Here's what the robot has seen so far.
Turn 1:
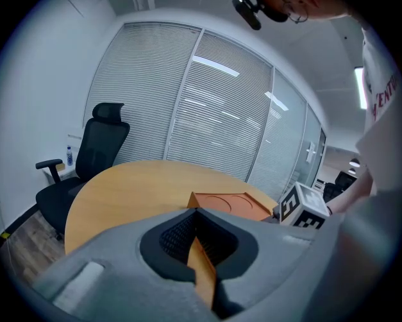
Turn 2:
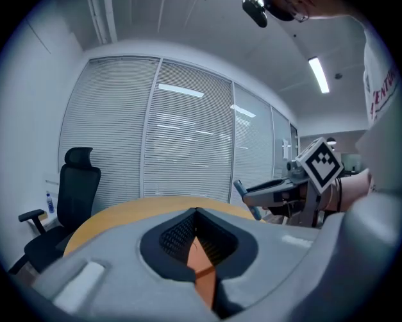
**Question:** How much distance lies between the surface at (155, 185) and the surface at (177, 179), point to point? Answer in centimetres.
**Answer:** Approximately 23.7 cm.

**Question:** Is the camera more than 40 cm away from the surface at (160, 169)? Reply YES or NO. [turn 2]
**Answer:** YES

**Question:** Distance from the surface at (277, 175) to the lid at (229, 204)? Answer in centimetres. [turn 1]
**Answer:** Straight line: 160.5 cm.

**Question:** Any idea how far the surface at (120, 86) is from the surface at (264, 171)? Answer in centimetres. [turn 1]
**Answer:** My estimate is 205.1 cm.

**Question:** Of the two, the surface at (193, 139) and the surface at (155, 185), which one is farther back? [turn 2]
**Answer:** Looks like the surface at (193, 139).

